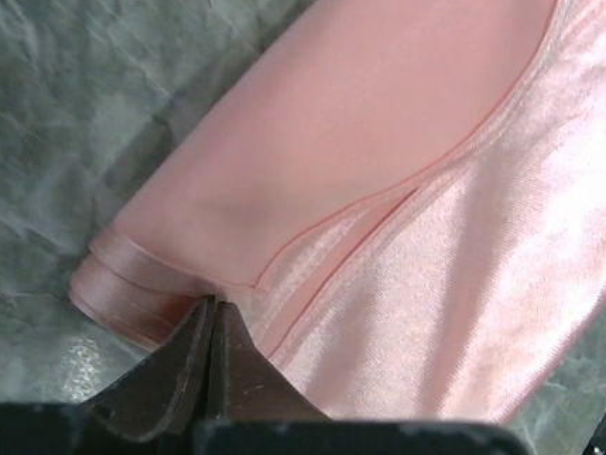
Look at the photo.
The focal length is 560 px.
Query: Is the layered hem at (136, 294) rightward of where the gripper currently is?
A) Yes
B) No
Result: B) No
